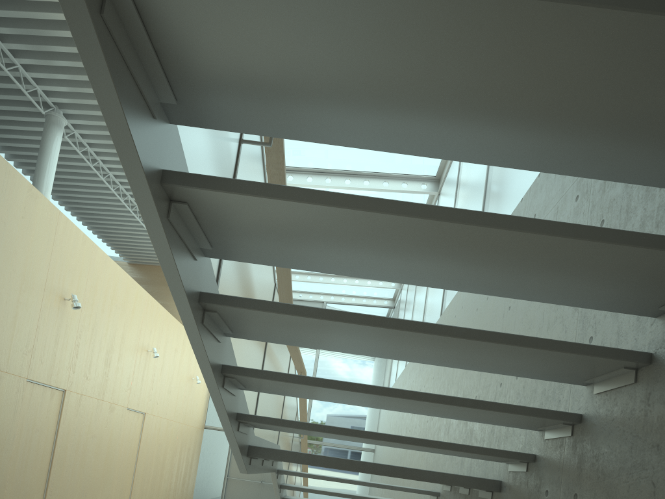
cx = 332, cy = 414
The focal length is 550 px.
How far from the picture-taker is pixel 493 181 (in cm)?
479

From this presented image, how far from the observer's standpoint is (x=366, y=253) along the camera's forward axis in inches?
64.3

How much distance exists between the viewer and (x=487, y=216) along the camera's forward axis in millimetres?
1362

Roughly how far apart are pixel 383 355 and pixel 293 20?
1358 mm

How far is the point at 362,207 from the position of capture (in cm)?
137

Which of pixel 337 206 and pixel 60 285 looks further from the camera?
pixel 60 285

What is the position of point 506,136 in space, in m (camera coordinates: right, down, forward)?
(0.39, -0.63, 1.25)

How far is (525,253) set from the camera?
148cm

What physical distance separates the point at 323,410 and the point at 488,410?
42.4 ft

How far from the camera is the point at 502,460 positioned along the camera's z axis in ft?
9.77

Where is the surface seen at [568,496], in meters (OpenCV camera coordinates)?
(0.99, 0.34, 2.31)

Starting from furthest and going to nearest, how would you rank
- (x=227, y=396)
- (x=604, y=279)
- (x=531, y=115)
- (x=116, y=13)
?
(x=227, y=396) → (x=604, y=279) → (x=531, y=115) → (x=116, y=13)

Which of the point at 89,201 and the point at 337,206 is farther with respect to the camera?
the point at 89,201

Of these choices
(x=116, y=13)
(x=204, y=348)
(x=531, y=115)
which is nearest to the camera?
(x=116, y=13)

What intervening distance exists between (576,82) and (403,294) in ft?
39.8

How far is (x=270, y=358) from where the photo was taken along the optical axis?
12.6ft

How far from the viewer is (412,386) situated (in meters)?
8.40

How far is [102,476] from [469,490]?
6829mm

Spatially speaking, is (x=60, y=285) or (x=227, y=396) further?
(x=60, y=285)

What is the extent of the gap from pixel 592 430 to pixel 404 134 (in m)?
1.42

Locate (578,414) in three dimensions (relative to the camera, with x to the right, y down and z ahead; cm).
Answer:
(102, 0, 229)

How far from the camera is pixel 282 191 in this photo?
1.37 metres

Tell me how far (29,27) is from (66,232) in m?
2.17
